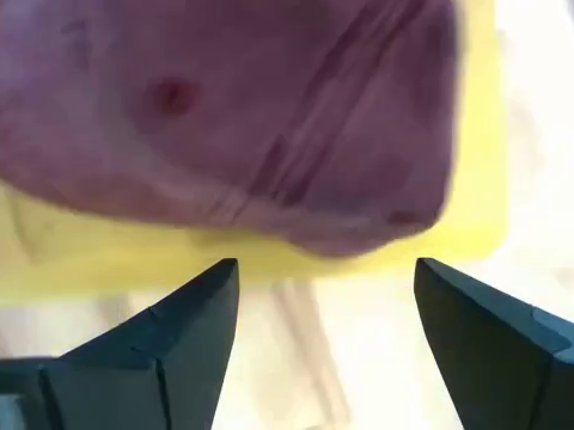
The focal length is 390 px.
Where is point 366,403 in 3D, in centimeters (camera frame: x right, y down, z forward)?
(4.9, 11.5, 23.5)

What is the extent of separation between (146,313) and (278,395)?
186 millimetres

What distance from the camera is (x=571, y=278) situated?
0.23m

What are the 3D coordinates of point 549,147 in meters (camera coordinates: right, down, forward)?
(0.159, -0.041, 0.228)

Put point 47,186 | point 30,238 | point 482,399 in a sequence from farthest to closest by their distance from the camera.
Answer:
point 30,238
point 47,186
point 482,399

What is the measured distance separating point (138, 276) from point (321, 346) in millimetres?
115

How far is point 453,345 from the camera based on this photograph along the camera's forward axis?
0.09m

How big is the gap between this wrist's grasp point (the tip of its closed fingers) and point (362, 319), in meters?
0.13

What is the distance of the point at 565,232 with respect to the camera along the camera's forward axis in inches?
9.12

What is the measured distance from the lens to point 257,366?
0.23 meters

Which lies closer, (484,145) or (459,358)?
(459,358)

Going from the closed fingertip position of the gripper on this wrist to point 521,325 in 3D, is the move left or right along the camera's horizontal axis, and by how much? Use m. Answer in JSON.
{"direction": "right", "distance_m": 0.028}

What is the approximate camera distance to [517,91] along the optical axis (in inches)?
8.87

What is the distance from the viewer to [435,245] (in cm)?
23.0

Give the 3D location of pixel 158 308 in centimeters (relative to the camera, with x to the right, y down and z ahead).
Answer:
(-2.4, 1.8, 7.4)

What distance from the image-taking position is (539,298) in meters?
0.23

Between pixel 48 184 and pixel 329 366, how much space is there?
0.18 meters

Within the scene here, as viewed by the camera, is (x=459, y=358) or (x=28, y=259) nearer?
(x=459, y=358)

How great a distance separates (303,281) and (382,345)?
6.3 cm

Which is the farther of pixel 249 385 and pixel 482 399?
pixel 249 385

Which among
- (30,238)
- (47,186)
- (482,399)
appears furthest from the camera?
(30,238)

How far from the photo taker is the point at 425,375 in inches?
9.25

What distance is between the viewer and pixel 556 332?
2.53 inches

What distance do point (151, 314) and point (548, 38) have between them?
26.6 centimetres

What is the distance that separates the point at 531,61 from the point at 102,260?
277 mm

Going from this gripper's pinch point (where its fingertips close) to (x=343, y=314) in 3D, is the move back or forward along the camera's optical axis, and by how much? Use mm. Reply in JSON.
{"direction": "forward", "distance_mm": 122}

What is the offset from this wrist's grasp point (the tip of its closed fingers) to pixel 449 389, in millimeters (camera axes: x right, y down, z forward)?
(24, 22, -21)
